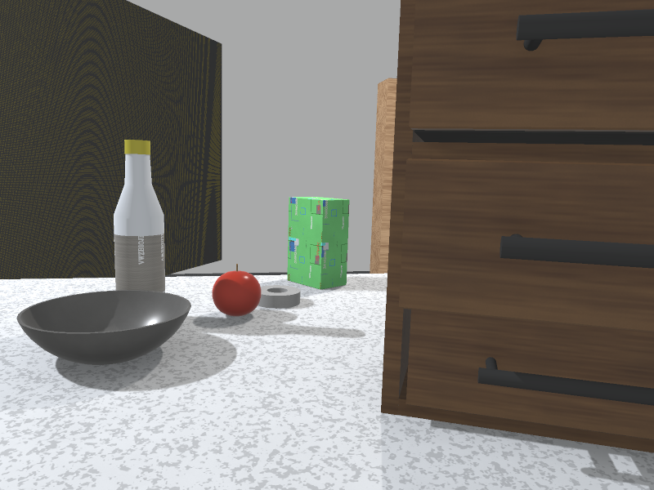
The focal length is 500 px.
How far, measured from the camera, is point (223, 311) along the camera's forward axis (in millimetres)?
670

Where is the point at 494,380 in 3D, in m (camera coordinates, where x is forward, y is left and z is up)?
(0.347, -0.116, -0.094)

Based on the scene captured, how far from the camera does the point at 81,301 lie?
0.588m

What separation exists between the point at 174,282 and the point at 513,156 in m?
0.667

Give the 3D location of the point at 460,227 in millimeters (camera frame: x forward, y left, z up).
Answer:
(281, -75, 10)

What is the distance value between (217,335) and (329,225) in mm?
316

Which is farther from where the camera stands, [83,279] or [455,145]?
[83,279]

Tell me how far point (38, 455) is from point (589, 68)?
41.8 centimetres

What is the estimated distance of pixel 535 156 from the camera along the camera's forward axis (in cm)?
36.5

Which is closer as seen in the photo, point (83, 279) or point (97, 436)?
point (97, 436)

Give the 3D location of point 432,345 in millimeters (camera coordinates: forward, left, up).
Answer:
(390, -83, -78)

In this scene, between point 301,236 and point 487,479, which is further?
point 301,236

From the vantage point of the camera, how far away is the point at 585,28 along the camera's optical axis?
0.227 meters

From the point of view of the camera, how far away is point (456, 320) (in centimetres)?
38.3

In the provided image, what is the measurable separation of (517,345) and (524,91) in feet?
0.634

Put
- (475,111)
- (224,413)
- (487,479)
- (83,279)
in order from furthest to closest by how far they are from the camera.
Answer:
(83,279) → (224,413) → (487,479) → (475,111)

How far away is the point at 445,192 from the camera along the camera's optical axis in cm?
28.1

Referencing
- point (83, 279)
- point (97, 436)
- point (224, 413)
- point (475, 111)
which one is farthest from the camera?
point (83, 279)

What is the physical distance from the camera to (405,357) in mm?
460

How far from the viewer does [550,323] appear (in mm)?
366

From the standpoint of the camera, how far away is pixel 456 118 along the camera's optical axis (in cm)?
27.9

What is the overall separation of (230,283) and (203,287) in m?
0.203

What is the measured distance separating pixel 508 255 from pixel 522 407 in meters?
0.189
